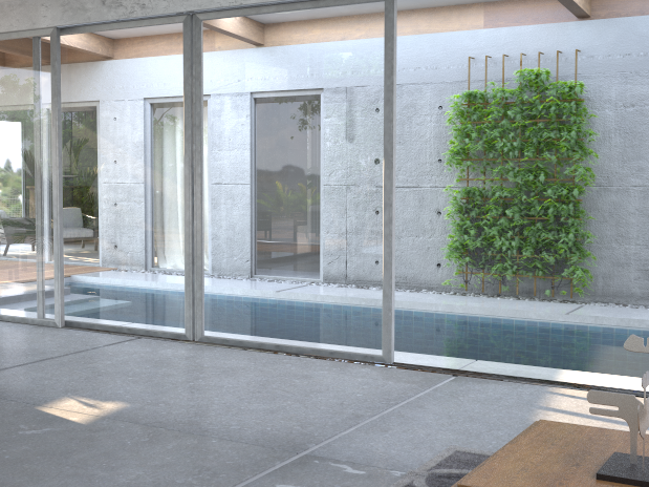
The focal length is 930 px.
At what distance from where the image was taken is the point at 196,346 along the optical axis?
7600 millimetres

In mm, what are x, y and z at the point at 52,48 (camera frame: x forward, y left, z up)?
(8302, 2459, 1762)

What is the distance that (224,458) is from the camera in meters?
4.64

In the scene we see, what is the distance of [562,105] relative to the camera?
1009cm

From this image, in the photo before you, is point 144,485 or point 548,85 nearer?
point 144,485

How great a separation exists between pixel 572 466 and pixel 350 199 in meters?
3.84

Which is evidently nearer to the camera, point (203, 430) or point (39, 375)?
point (203, 430)

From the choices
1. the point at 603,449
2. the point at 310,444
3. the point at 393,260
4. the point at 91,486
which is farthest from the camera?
the point at 393,260

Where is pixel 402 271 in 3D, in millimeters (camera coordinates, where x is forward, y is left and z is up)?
(11409, -943, -338)

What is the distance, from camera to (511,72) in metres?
10.6

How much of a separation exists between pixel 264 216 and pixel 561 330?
328 centimetres

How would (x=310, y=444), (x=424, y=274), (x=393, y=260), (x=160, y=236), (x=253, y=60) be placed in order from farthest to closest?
(x=424, y=274)
(x=160, y=236)
(x=253, y=60)
(x=393, y=260)
(x=310, y=444)

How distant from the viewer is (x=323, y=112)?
280 inches

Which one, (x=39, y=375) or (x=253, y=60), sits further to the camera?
(x=253, y=60)

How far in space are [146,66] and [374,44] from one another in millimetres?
2175

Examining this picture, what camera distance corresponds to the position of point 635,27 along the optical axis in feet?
32.5

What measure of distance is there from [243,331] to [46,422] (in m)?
2.53

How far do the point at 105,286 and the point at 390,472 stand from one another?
14.9 feet

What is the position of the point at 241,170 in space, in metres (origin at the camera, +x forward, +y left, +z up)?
(7.50, 0.67, 0.59)

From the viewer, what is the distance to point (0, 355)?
7180 millimetres

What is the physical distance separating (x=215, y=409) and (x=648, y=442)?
8.74 feet

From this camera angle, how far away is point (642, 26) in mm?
9891

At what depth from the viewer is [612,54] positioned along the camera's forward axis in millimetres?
10051
